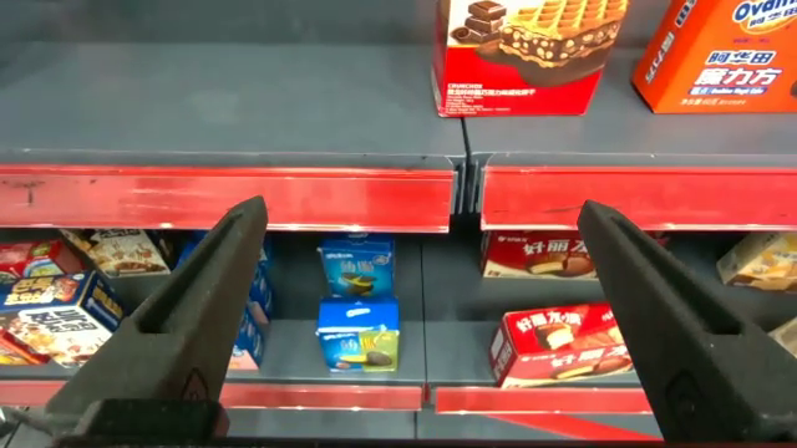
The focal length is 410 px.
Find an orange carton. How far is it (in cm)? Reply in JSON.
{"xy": [717, 64], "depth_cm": 23.3}
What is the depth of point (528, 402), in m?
0.540
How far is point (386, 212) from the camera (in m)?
0.243
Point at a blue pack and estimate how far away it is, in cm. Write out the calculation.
Pixel: (355, 253)
Edges: (324, 265), (392, 265)
Size in the image = 392 - 324 = 68 px
Physical size ≈ 9.3 cm
Distance from the camera = focal length * physical size / size in the image = 410 * 9.3 / 68 = 56.1 cm
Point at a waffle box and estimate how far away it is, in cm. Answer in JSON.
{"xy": [557, 344], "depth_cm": 46.4}
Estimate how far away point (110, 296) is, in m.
0.503
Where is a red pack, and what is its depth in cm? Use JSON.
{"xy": [40, 259], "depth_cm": 56.6}
